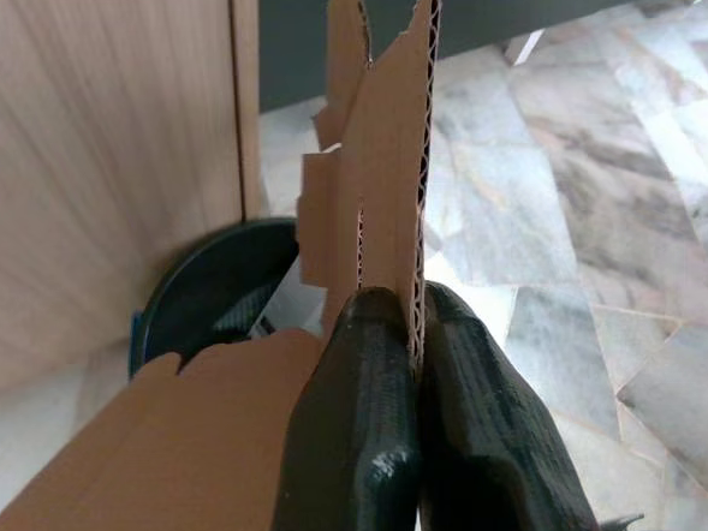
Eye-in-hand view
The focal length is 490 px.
<question>Estimate depth: the spot at pixel column 522, row 169.</question>
<answer>966 millimeters</answer>
<question>Farther one, the spot at pixel column 604, row 392 or the spot at pixel column 83, row 322?</question>
<answer>the spot at pixel column 604, row 392</answer>
<question>Depth comparison between the spot at pixel column 77, row 188 and the spot at pixel column 623, row 123: which is farther?</question>
<answer>the spot at pixel column 623, row 123</answer>
<question>I need to know: is the spot at pixel column 505, row 262 nearer the camera than the spot at pixel column 83, row 191 is? (yes/no)</question>
<answer>no</answer>
<question>what's the real distance the spot at pixel column 623, row 123 to the spot at pixel column 505, row 262</question>
<answer>499 millimeters</answer>
